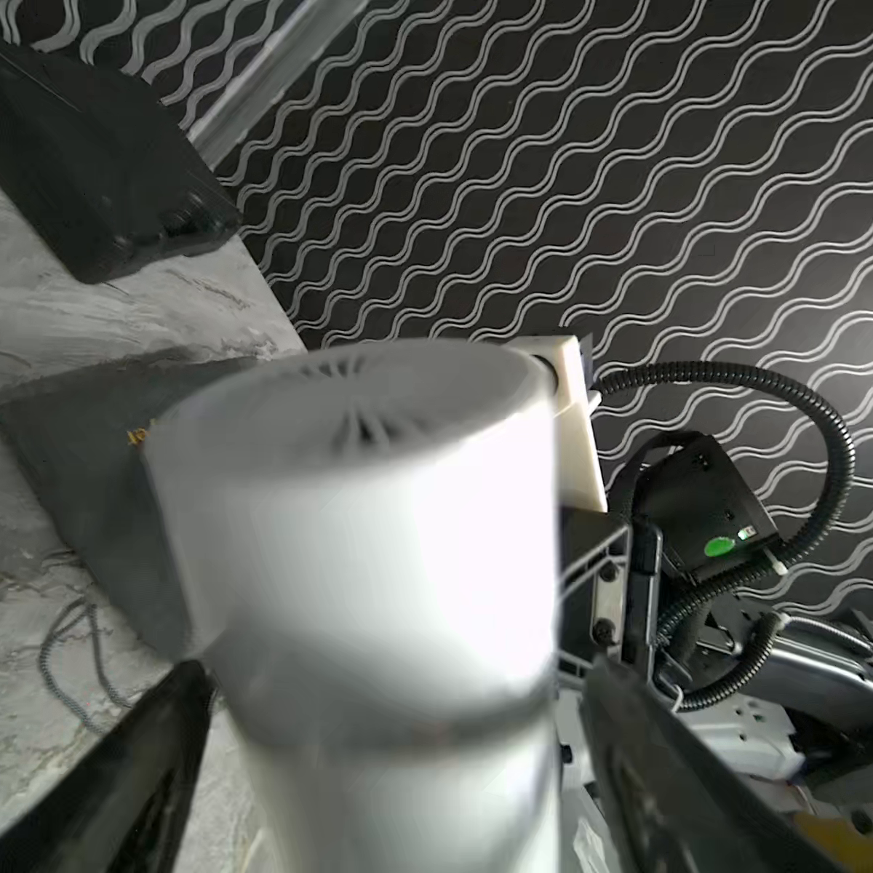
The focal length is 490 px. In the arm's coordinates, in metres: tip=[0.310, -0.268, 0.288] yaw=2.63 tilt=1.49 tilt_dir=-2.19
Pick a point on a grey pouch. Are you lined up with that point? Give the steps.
Grey pouch: at (78, 453)
Where the gripper would land if it went straight down: left of the image
Offset right in the image ≈ -0.047 m (measured in the arm's xy plane; from this camera angle, the point appears right of the landing spot)
Offset up in the image ≈ 0.208 m
Image right, in the arm's axes = (cos(yaw), sin(yaw)) = (cos(2.63), sin(2.63)) = (-0.872, 0.490)
Image up, in the arm's axes = (-sin(yaw), cos(yaw)) = (-0.490, -0.872)
Move = offset right × image right + offset up × image up = -0.047 × (-0.872, 0.490) + 0.208 × (-0.490, -0.872) = (-0.061, -0.204) m
New position = tip + move = (0.310, -0.268) + (-0.061, -0.204) = (0.249, -0.472) m
Length of the move = √((-0.061)² + (-0.204)²) = 0.213 m
Lined up (within 0.02 m)? 0.213 ≥ 0.02, so no
